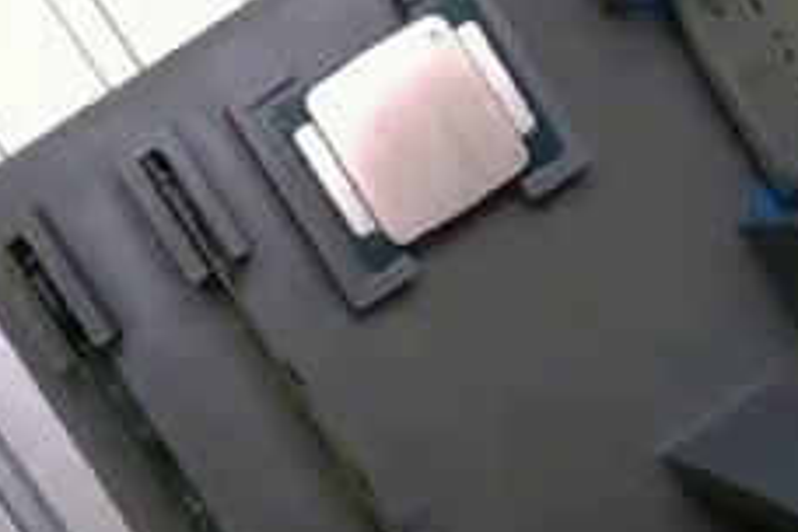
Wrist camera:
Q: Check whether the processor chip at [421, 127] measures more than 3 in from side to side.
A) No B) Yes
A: A
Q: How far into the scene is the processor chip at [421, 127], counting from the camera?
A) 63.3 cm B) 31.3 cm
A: B
